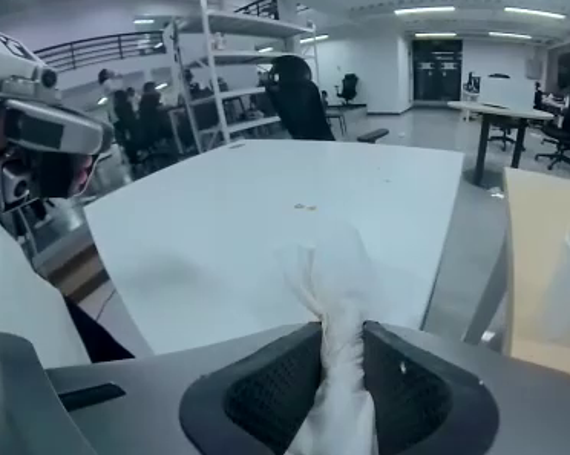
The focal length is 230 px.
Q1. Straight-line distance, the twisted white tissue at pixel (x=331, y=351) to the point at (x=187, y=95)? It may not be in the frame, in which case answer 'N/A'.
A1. ~3.06 m

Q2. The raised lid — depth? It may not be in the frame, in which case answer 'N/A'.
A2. N/A

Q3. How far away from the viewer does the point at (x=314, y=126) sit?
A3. ~1.16 m

